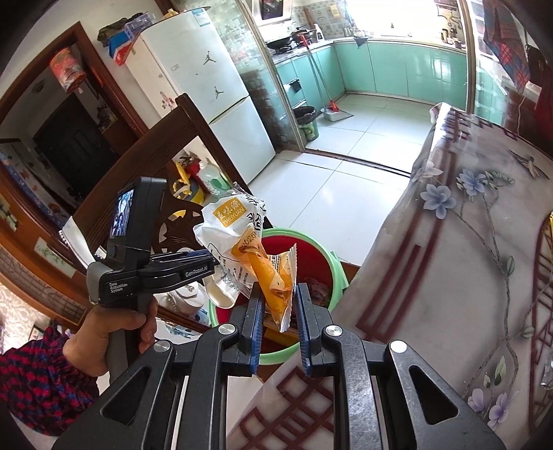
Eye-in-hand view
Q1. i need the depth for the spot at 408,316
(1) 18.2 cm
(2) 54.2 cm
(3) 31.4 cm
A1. 1

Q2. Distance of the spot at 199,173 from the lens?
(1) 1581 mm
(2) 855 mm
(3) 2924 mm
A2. 1

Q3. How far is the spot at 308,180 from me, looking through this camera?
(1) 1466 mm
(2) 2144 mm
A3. 1

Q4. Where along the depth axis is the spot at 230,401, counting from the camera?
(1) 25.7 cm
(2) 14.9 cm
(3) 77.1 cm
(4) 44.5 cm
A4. 3

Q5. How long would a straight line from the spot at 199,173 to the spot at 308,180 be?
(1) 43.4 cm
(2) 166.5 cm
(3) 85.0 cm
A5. 3

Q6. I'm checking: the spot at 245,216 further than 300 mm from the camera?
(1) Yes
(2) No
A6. 2

